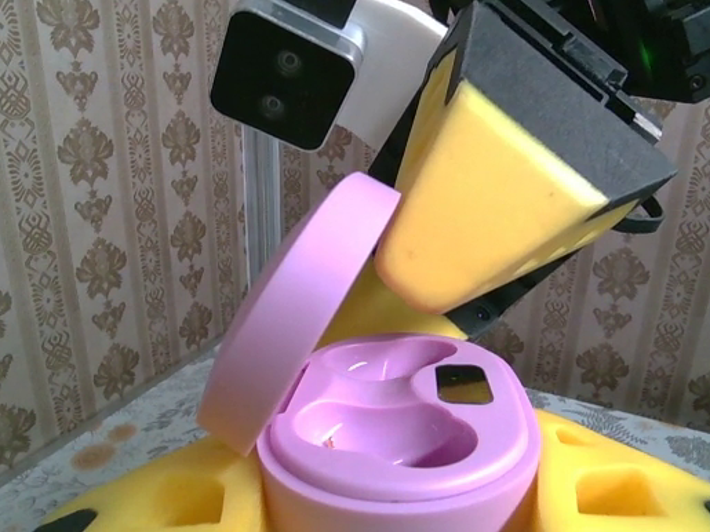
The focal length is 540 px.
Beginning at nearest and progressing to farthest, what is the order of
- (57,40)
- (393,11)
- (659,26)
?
(393,11) → (659,26) → (57,40)

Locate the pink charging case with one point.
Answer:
(404,467)

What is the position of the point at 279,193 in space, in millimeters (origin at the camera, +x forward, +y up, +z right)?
(862, 116, -120)

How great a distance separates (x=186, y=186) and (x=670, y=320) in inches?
25.87

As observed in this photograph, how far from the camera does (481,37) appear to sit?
0.105 metres

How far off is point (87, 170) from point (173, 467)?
0.600 m

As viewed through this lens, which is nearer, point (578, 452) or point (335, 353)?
point (578, 452)

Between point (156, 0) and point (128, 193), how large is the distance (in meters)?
0.230

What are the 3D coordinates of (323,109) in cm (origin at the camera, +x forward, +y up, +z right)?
(17.4, 5.1, -1.0)

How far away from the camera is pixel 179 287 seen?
76.6 cm

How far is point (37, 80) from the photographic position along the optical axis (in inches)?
20.99

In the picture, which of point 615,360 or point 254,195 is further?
point 254,195

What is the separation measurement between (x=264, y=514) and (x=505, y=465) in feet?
0.109

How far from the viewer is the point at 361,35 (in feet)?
0.539

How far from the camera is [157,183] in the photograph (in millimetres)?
695

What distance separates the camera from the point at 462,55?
0.327 feet

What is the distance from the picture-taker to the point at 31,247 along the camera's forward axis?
0.561 metres

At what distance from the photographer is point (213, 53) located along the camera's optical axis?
73.4cm
